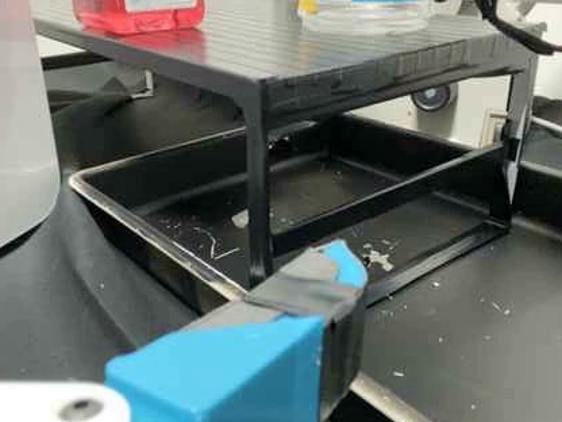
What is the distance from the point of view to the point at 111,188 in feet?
1.540

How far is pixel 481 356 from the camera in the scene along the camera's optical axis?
33.7cm

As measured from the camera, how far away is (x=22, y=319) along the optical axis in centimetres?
36.1

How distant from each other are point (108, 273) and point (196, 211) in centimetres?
14.8

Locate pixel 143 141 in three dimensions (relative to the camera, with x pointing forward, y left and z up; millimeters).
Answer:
(681, 156, 79)

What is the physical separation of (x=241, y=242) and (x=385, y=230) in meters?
0.113

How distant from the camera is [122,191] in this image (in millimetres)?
477

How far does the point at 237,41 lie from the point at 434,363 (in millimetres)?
215

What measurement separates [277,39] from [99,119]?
38.7 cm

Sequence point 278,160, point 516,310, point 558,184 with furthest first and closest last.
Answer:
point 278,160 > point 558,184 > point 516,310

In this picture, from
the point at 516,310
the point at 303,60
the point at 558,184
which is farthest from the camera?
the point at 558,184

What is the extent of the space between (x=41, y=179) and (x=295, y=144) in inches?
9.74

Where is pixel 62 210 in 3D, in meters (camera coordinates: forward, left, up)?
(0.433, 0.157, 0.001)

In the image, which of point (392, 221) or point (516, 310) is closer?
point (516, 310)

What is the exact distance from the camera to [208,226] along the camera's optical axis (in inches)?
18.58

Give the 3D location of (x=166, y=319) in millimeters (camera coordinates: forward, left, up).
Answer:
(362, 69, -65)

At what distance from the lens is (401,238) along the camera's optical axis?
45.6 centimetres

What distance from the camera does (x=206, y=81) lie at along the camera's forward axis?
0.295 m

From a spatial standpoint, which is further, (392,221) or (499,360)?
(392,221)

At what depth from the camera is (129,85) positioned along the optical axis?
0.893 meters

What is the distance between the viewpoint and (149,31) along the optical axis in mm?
394

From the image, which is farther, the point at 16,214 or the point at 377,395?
the point at 16,214

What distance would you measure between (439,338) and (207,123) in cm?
47.1
